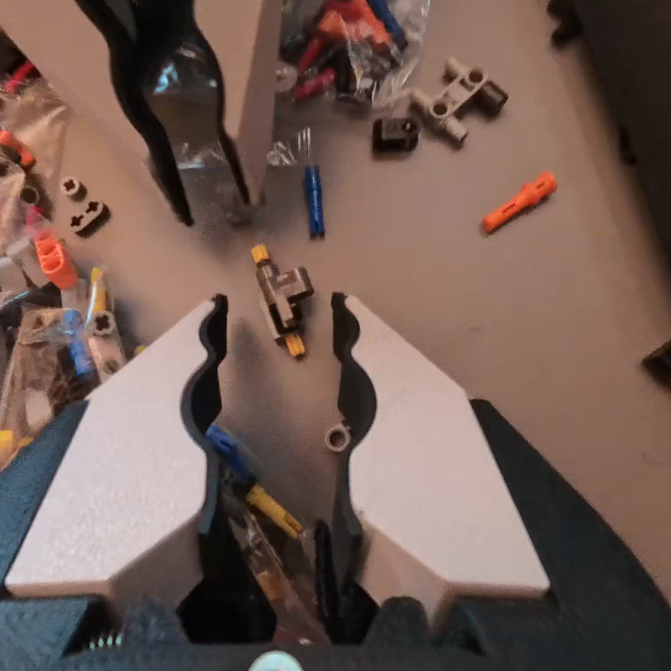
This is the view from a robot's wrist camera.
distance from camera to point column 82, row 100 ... 0.115 m
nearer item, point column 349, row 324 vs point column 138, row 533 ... point column 138, row 533
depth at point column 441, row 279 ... 0.164 m
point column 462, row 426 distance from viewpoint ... 0.089 m
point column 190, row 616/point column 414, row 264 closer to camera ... point column 190, row 616
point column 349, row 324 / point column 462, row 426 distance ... 0.042 m
